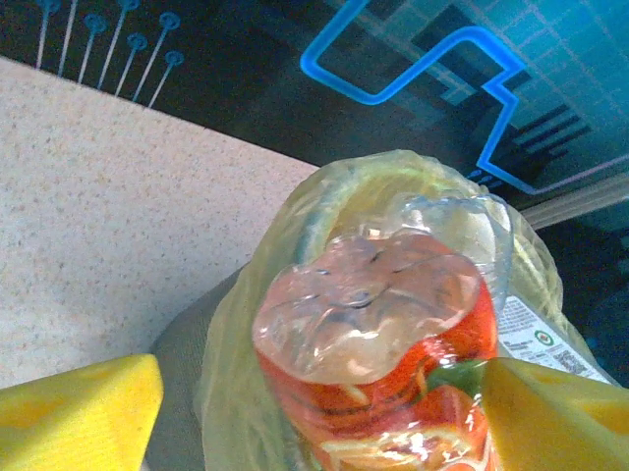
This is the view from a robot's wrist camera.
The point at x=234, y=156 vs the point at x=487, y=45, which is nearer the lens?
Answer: The point at x=487, y=45.
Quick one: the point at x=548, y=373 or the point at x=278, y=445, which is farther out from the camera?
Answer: The point at x=278, y=445.
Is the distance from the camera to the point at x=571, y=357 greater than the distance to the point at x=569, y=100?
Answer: No.
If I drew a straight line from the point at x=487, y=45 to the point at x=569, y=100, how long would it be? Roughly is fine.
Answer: 7 inches.
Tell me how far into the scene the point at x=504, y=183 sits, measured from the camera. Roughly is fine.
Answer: 28 inches.
